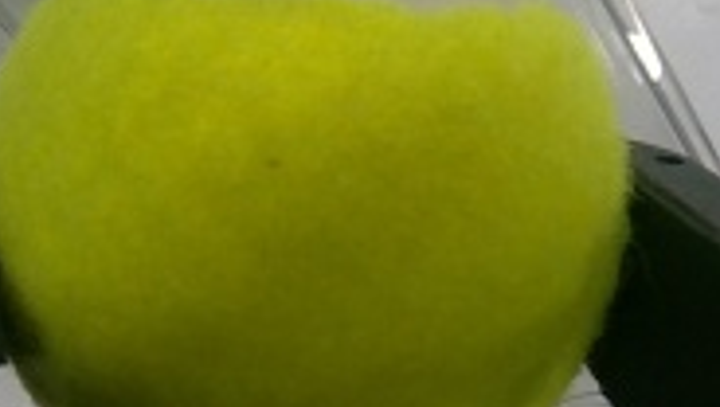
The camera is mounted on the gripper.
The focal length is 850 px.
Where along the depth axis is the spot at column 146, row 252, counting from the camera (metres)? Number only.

0.072

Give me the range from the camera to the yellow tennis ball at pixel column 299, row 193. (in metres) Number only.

0.071

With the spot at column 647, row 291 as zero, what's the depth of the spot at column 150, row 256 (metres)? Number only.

-0.025

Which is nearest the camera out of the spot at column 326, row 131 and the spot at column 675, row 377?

spot at column 326, row 131

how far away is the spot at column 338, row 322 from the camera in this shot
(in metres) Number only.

0.074

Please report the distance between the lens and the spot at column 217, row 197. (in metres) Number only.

0.071

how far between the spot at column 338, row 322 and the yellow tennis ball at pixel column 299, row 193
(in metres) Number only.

0.012

